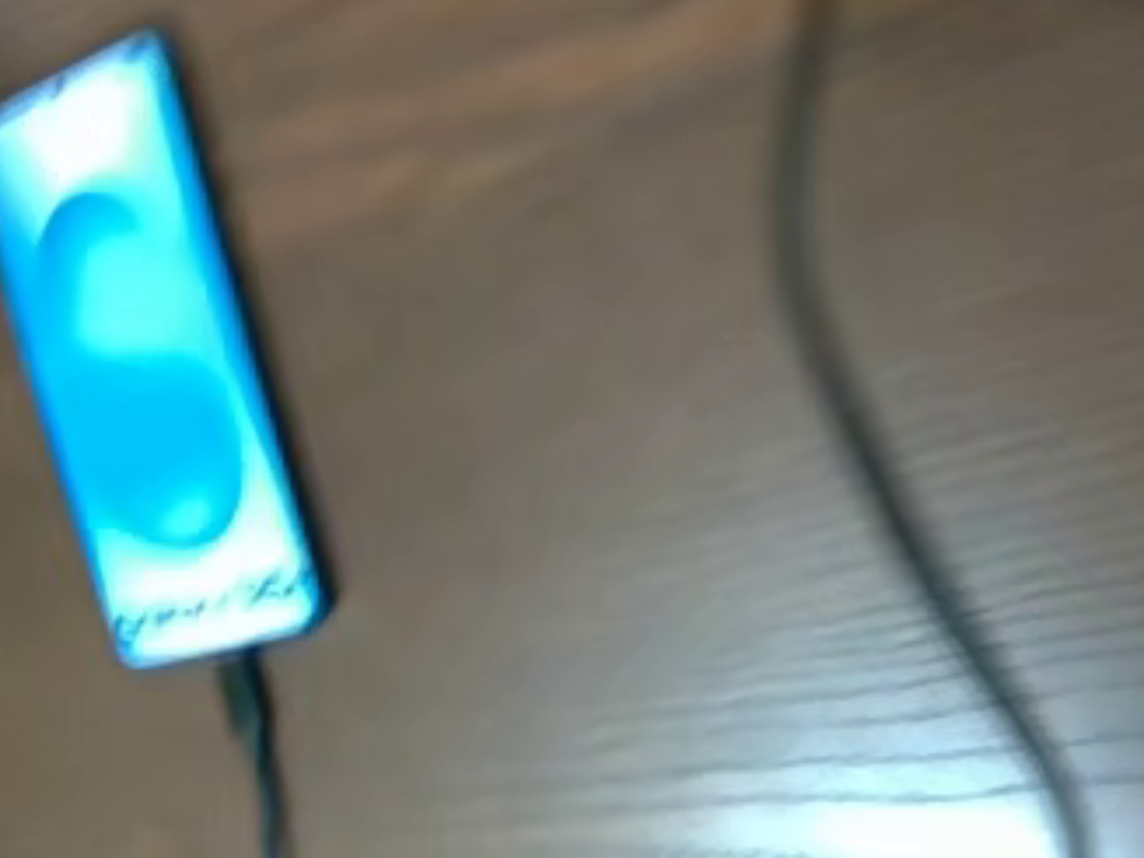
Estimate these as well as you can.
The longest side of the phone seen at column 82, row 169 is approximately 157 mm.
